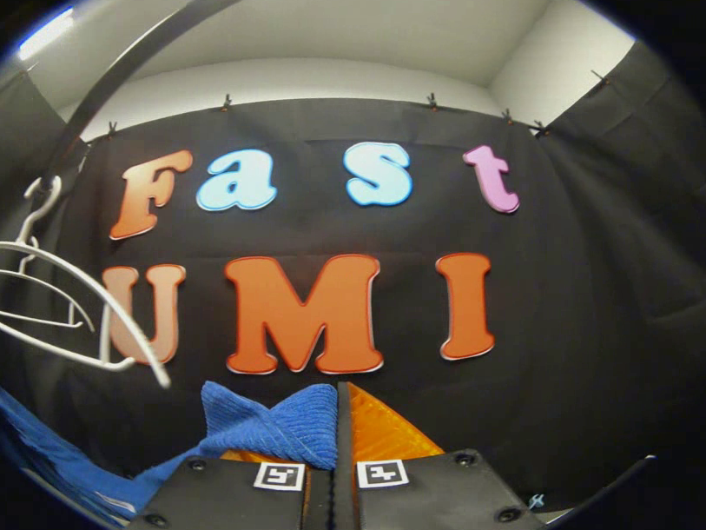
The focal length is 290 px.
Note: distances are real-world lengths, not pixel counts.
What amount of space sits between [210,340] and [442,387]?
1.759 ft

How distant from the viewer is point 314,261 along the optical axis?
1.978 feet

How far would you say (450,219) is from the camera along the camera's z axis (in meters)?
0.669

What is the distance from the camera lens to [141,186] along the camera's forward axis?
1.949 ft

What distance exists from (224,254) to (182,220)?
16.2 cm

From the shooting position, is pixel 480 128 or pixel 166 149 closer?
pixel 166 149

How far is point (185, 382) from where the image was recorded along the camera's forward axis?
505mm

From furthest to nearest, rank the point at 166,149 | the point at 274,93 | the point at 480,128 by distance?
the point at 274,93 → the point at 480,128 → the point at 166,149

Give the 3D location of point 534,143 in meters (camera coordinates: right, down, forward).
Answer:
(0.725, -0.529, 0.835)

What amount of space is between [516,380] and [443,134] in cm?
82.5

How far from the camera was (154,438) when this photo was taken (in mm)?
466

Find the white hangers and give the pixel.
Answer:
(38, 301)

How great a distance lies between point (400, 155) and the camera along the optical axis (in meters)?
0.707

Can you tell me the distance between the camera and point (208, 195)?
61.5 cm

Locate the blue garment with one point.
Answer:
[264,428]

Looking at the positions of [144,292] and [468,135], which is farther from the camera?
[468,135]

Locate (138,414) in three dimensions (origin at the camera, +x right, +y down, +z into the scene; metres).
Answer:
(-0.553, 0.454, 0.475)

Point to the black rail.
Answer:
(130,59)

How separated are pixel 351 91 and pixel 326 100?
1.969 ft

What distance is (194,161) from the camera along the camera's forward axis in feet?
2.102
